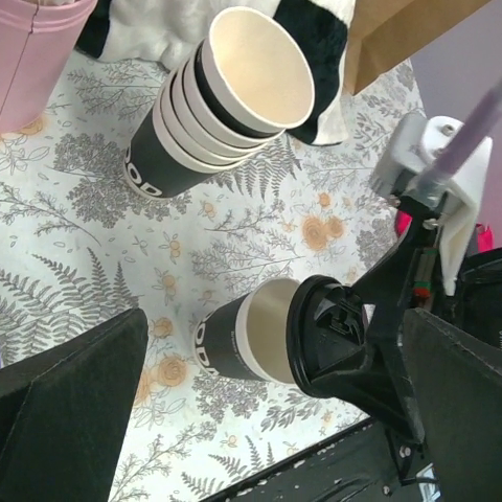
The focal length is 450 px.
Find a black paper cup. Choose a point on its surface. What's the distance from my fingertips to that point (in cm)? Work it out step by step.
Where the fingertips would meet: pixel (276, 312), depth: about 14.9 cm
Black paper cup: pixel (240, 339), depth: about 34.0 cm
Ahead = object depth - fingertip depth = 34.0 - 14.9 = 19.1 cm
Right of the fingertips: about -3.1 cm
Down from the fingertips: about 4.4 cm
Distance = sqrt(ahead^2 + right^2 + down^2) = sqrt(19.1^2 + (-3.1)^2 + 4.4^2) = 19.8 cm
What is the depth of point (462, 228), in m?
0.201
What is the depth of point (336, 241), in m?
0.592
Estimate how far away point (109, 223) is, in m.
0.401
